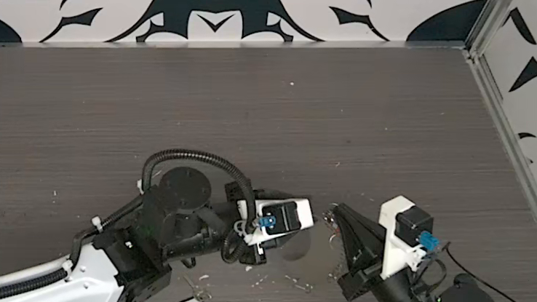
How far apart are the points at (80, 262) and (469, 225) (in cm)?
73.9
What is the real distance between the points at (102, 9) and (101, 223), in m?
0.68
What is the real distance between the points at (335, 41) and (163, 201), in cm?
84.4
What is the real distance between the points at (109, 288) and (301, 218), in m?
0.21
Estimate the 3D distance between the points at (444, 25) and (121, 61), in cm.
73.8
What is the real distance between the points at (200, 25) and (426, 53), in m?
0.52
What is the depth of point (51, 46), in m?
1.27
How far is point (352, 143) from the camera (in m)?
1.09
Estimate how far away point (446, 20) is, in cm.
124.2
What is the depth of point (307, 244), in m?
0.79
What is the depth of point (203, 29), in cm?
125.5
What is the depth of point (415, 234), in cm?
57.3
